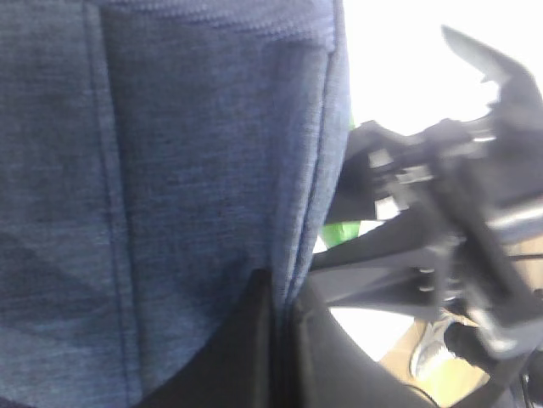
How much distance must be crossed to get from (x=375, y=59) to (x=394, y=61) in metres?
0.029

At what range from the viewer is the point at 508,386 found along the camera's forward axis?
0.544 meters

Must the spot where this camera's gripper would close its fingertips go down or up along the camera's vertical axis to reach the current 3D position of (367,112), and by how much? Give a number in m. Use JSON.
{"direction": "up", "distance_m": 0.111}

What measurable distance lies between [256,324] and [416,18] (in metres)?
0.440

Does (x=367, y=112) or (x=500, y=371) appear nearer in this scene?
(x=367, y=112)

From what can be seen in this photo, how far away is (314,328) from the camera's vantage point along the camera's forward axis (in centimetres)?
8.6

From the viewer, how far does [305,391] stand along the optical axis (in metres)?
0.066

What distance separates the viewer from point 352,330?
0.415m

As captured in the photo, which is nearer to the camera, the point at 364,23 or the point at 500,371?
the point at 364,23

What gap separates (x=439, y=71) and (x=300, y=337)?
461 millimetres

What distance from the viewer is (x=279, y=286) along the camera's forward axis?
0.344 ft

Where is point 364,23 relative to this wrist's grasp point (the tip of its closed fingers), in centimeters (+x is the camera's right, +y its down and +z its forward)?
(8.5, -19.2, 27.7)

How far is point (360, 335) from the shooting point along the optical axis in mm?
422

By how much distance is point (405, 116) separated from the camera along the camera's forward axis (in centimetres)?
44.0

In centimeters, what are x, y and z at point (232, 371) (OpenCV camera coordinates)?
(-0.7, 3.0, 7.1)

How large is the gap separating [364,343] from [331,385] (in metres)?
0.392

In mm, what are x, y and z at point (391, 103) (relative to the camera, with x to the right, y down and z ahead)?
(122, -88, 427)

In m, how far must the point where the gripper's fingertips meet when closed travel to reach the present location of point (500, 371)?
0.582

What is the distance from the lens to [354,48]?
390mm

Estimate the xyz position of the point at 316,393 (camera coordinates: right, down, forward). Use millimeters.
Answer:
(7, 31, 64)

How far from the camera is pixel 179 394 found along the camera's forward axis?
6.3cm
